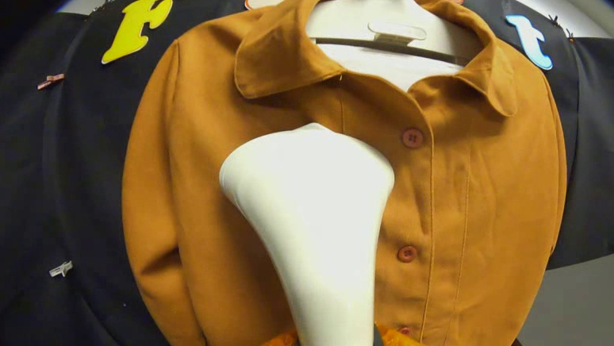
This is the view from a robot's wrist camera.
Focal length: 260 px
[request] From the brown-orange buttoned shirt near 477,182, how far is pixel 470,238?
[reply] approx. 54 millimetres
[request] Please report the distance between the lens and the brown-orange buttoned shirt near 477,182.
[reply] approx. 175 millimetres
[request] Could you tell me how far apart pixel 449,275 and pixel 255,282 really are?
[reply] approx. 161 millimetres
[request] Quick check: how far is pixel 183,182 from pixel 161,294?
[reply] approx. 107 millimetres
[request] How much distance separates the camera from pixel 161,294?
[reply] approx. 166 millimetres
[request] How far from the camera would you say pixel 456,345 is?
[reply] approx. 180 millimetres
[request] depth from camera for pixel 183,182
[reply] approx. 170 millimetres
